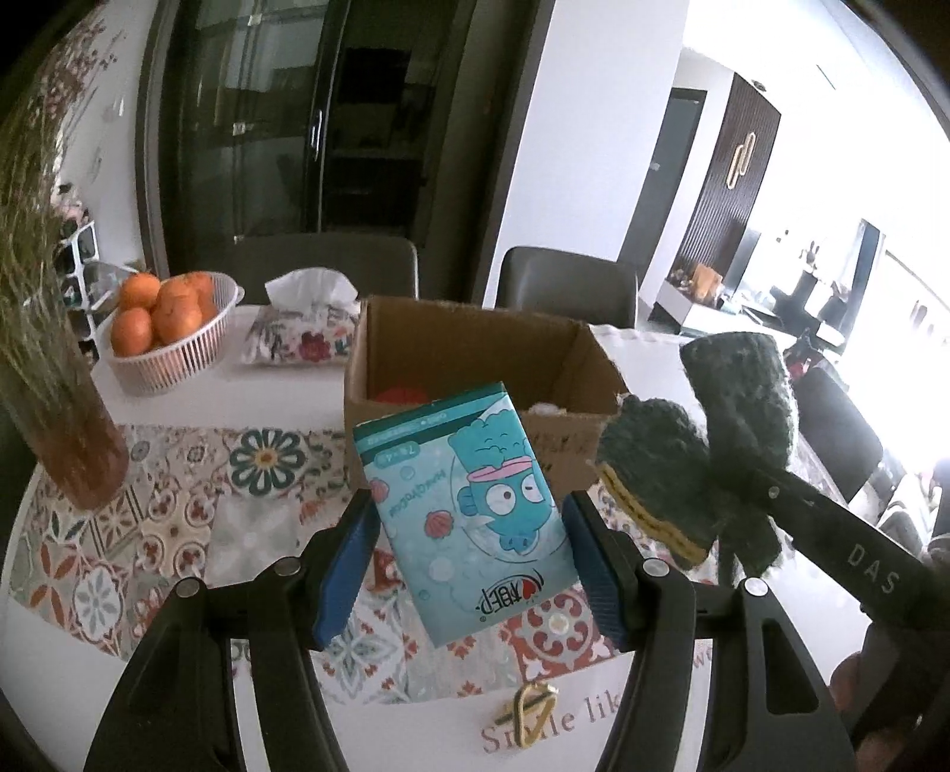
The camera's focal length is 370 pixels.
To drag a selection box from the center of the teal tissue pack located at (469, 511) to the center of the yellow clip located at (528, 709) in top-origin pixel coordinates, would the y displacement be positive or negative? Positive
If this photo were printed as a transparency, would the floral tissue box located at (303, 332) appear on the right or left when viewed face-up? Left
